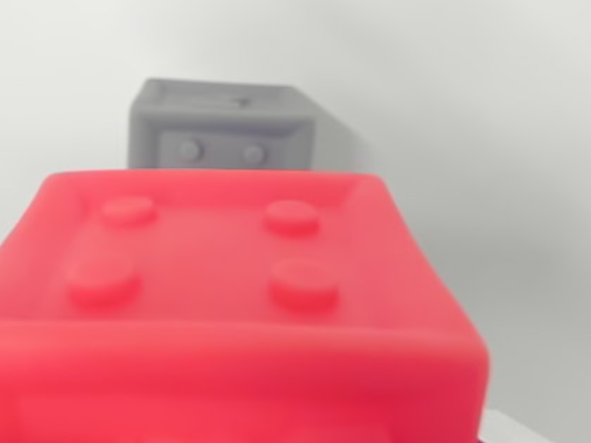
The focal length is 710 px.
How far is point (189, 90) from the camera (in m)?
0.249
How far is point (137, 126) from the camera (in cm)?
20.4
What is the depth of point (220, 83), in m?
0.256
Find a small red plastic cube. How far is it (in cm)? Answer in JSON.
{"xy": [228, 377], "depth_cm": 7.2}
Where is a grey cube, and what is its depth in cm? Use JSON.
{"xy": [188, 125], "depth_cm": 20.6}
